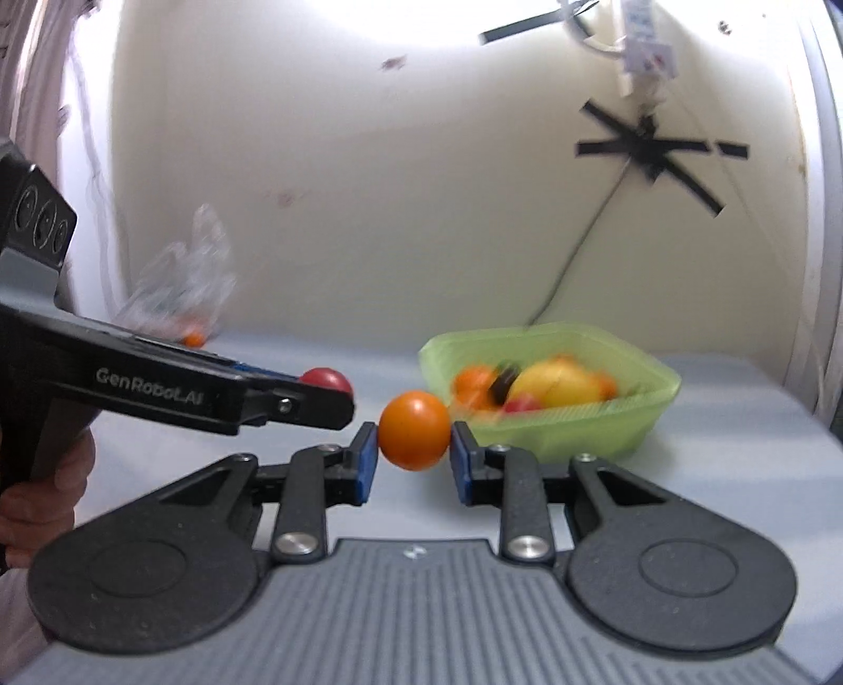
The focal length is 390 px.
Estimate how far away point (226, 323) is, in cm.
65.0
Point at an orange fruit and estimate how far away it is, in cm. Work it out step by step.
Location: (415, 430)
Edges: (410, 470), (417, 390)
Span in pixels = sqrt((417 - 410)^2 + (470 - 390)^2) = 80 px
True span: about 2.8 cm
Distance from the camera = focal length * true span / span in pixels = 390 * 2.8 / 80 = 13.7 cm
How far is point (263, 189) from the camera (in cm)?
54.5
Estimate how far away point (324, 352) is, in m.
0.515
